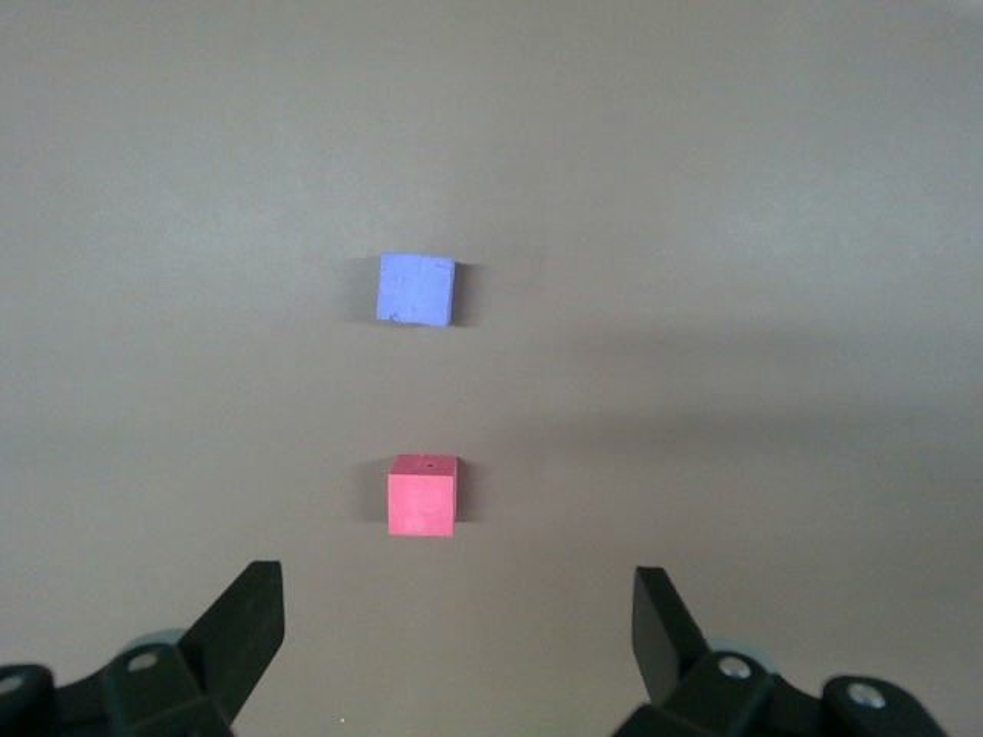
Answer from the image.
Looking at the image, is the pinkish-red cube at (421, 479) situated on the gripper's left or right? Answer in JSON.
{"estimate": "left"}
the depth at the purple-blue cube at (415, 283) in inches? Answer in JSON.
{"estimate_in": 20.2}
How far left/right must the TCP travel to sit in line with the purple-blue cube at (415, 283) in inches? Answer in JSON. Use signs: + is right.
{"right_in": -2.4}
